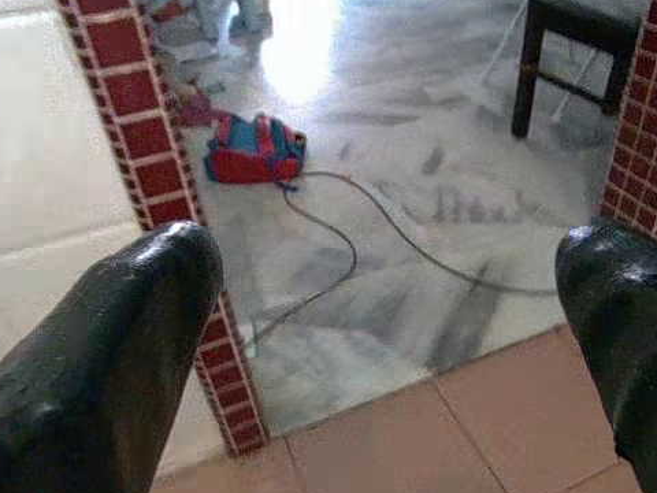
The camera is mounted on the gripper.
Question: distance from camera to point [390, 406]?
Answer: Approximately 96.7 centimeters.

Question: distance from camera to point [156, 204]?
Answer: Approximately 64.2 centimeters.

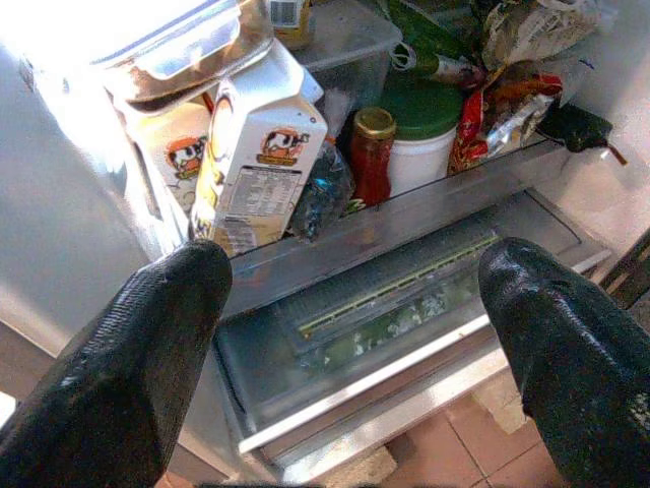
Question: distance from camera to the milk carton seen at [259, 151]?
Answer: Approximately 30.7 centimeters.

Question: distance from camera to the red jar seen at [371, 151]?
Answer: Approximately 37.7 centimeters.

